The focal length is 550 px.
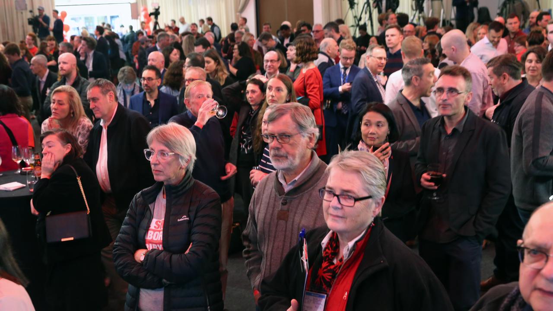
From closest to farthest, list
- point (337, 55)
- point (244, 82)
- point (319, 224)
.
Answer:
point (319, 224)
point (244, 82)
point (337, 55)

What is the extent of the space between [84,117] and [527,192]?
319 cm

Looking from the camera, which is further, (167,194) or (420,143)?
(420,143)

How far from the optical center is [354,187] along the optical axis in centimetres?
180

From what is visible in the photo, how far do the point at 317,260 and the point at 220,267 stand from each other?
2087 mm

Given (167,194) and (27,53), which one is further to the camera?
(27,53)

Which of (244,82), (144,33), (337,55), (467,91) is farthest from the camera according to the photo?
(144,33)

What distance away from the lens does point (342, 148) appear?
18.3 feet

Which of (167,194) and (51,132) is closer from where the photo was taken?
(167,194)

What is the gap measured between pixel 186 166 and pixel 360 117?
44.2 inches

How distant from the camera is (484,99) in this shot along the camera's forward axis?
4684 millimetres

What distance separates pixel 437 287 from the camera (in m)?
1.75

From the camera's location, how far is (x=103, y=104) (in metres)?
3.78

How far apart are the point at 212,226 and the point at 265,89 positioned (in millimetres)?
1950

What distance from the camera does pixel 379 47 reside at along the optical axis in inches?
201

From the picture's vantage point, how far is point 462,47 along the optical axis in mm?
4895

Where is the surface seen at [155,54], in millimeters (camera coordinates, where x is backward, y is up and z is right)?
(-6363, 1171, -1402)

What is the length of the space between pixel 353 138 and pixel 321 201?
1.47m

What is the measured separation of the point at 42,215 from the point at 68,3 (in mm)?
20862

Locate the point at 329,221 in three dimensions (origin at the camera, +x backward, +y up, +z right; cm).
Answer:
(-181, -22, 18)

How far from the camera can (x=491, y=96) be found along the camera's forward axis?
15.2ft

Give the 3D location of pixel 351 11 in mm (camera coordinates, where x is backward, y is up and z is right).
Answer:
(-15734, 4124, 2140)

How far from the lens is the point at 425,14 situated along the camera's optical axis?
13.5 m
